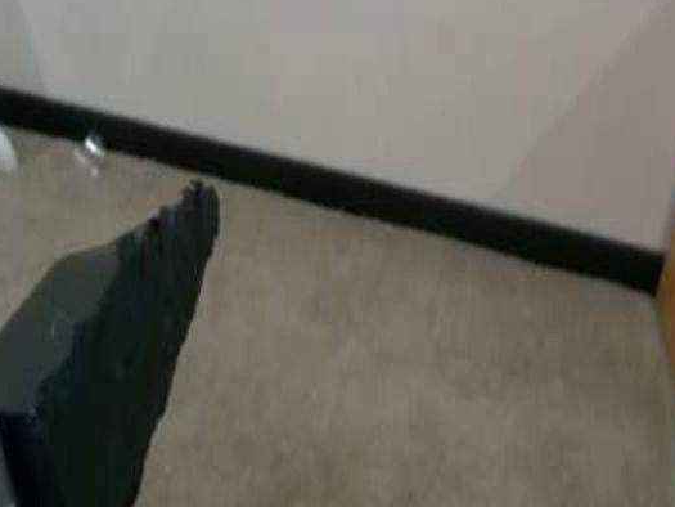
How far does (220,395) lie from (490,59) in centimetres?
48.8

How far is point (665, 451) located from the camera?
66.6 centimetres

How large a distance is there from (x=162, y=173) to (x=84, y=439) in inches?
38.80

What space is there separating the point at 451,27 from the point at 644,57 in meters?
0.27

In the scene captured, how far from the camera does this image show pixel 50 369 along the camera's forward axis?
0.258ft

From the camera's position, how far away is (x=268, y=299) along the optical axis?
82.2 centimetres

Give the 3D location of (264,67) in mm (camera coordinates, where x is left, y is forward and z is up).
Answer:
(106, 956, 211)

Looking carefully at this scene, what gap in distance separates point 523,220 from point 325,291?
1.024 ft

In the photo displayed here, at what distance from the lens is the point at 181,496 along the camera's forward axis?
1.965ft

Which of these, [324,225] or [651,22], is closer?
[651,22]

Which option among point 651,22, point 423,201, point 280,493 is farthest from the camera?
point 423,201

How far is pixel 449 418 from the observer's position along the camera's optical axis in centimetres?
68.7

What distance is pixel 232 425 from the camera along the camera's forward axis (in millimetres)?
665

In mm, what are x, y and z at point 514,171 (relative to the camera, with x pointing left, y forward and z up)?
(-264, 900, 91)

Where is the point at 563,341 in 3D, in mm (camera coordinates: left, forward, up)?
(-298, 795, -87)

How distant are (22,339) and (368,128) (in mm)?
875

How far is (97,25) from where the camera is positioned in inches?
39.78

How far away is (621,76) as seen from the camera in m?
0.81

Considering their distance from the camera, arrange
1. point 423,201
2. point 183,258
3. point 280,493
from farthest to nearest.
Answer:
point 423,201 → point 280,493 → point 183,258

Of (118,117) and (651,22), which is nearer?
(651,22)

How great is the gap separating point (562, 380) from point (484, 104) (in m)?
0.32

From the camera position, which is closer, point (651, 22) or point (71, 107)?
point (651, 22)

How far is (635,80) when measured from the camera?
80.4cm
